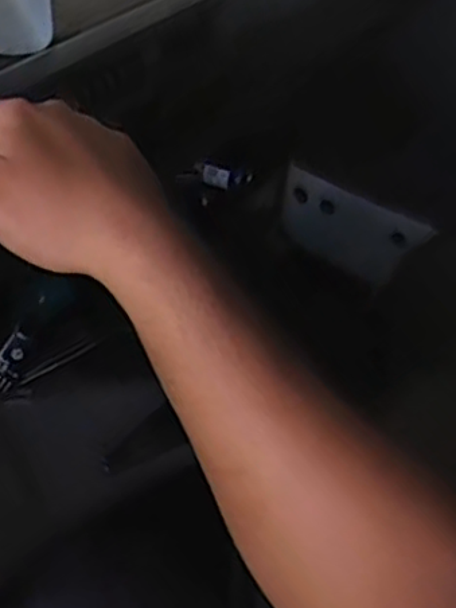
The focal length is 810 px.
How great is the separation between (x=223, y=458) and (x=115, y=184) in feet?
0.451

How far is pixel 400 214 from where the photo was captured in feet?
5.023

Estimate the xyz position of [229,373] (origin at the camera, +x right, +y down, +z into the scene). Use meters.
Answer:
(0.000, 0.032, 0.362)

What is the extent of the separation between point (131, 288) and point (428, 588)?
7.27 inches

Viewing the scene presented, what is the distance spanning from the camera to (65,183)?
371 millimetres

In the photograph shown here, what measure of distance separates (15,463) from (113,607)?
0.209 metres

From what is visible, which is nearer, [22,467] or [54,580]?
[22,467]

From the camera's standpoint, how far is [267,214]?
5.639 feet

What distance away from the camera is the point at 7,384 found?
472mm

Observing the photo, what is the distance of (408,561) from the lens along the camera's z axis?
0.340 meters

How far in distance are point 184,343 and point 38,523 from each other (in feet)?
0.380

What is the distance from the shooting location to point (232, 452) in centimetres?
36.9

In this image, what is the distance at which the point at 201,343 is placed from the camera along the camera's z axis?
0.364 m

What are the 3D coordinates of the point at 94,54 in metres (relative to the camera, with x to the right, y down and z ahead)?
(-0.109, -0.203, 0.667)

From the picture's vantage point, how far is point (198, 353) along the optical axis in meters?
0.365

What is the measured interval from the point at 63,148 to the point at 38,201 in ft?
0.100

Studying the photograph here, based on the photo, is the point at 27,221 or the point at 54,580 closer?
the point at 27,221

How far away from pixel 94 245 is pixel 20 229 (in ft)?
0.123

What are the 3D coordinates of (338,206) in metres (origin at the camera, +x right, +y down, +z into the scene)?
(0.219, -0.192, 1.627)

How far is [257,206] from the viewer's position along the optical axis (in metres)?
1.714
